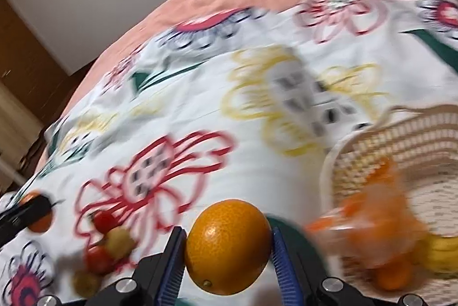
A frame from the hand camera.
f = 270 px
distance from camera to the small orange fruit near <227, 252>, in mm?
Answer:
About 104 mm.
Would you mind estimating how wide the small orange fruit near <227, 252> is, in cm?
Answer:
About 3.5 cm.
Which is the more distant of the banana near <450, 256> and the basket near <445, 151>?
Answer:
The basket.
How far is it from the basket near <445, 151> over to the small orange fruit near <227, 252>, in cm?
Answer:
About 24.6 cm.
